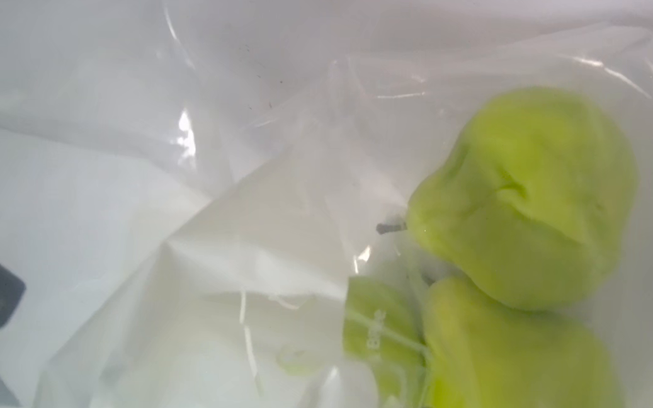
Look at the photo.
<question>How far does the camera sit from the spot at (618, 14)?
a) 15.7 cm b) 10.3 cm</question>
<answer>a) 15.7 cm</answer>
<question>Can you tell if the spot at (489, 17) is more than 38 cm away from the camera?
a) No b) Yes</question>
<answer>a) No</answer>
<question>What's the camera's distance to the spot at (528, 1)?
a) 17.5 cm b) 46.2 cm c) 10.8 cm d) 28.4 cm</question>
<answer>a) 17.5 cm</answer>
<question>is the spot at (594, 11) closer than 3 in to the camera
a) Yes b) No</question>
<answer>b) No</answer>
